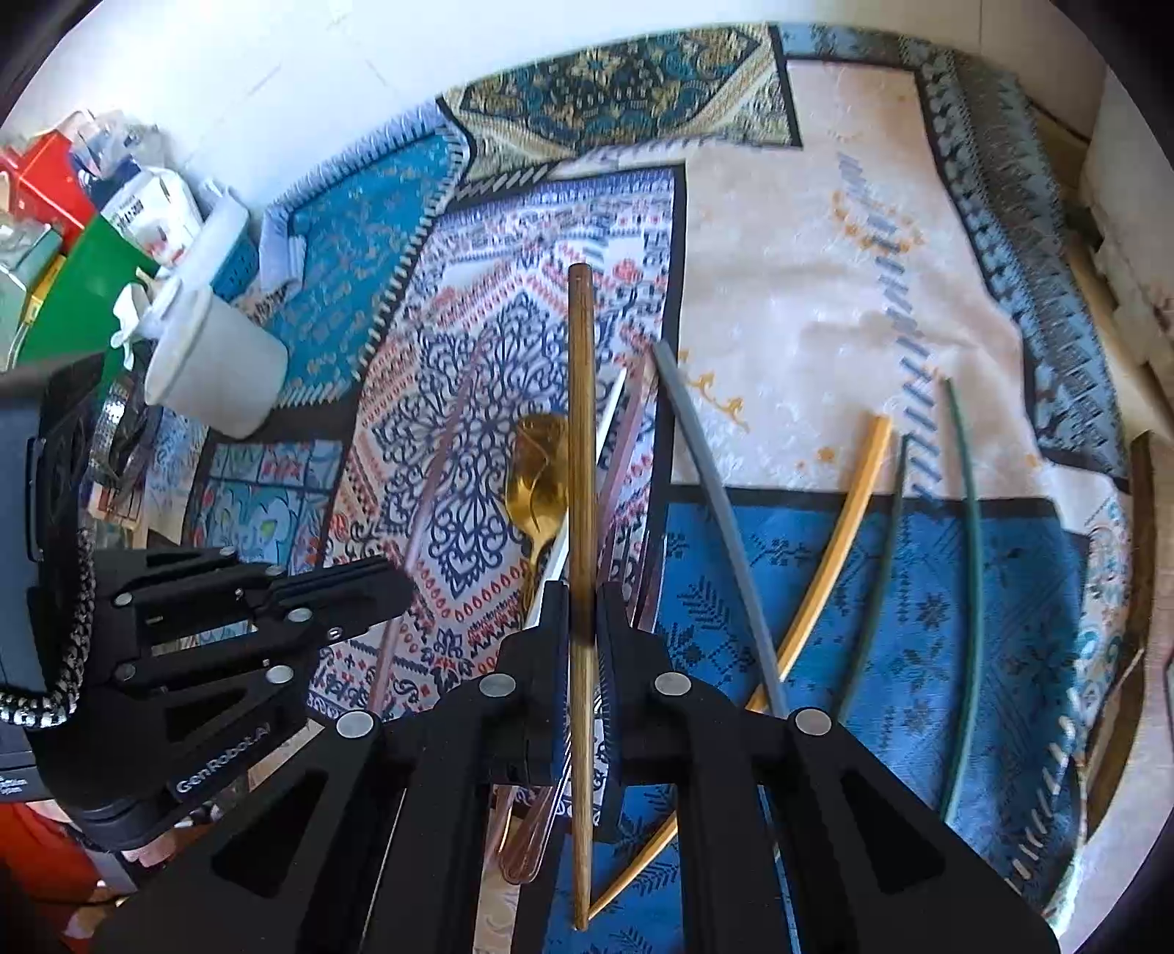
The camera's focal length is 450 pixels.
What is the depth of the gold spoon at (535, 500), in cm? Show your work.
Real size ~ 6.9 cm
Edge pixels: (533, 597), (537, 414)
Size in pixels = sqrt((537 - 533)**2 + (597 - 414)**2) = 183 px
Distance from the camera = focal length * real size / size in pixels = 450 * 6.9 / 183 = 17.0 cm
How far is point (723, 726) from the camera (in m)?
0.064
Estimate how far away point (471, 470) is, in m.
0.195
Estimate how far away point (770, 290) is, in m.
0.169
